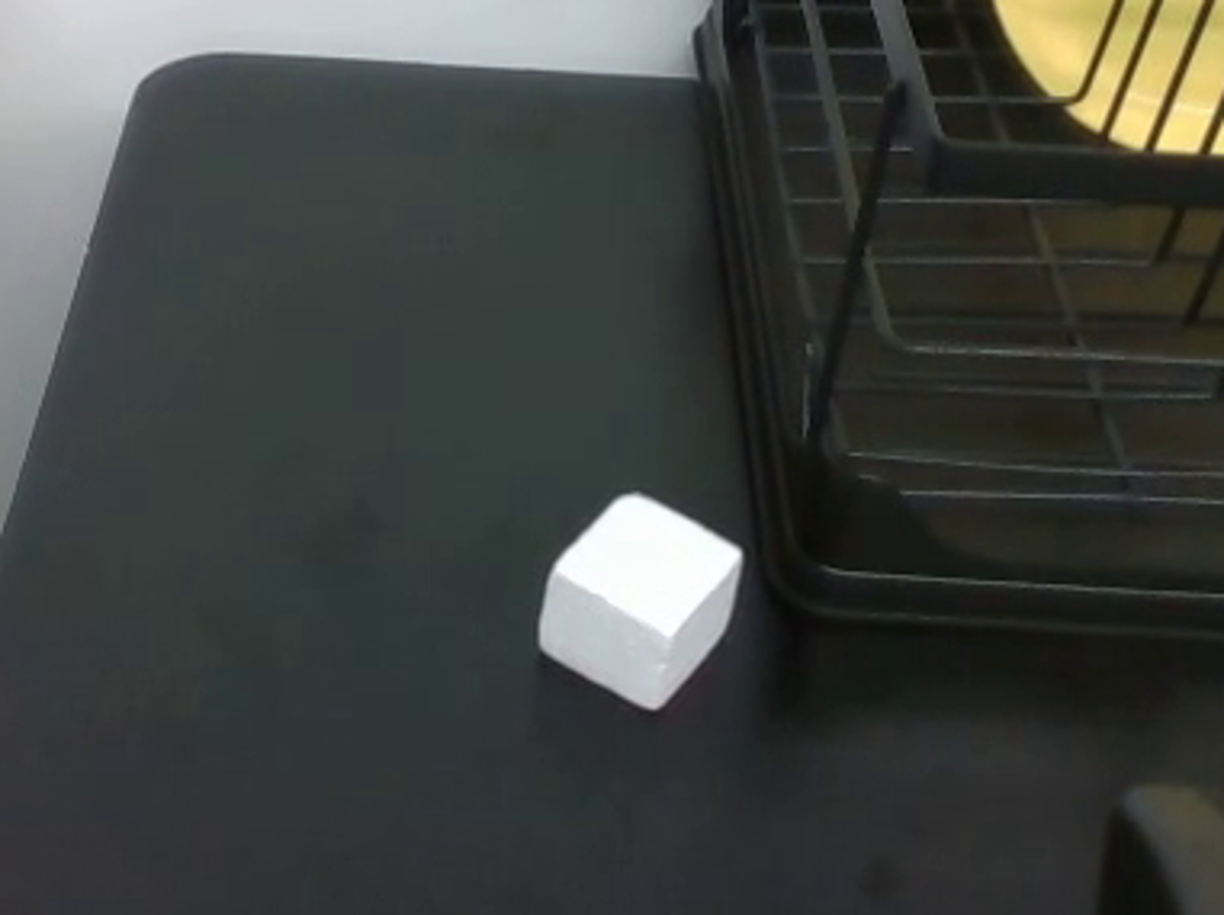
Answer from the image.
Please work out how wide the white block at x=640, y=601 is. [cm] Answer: 4.3 cm
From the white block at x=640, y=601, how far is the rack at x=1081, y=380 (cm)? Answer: 18.2 cm
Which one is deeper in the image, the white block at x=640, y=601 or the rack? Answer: the rack
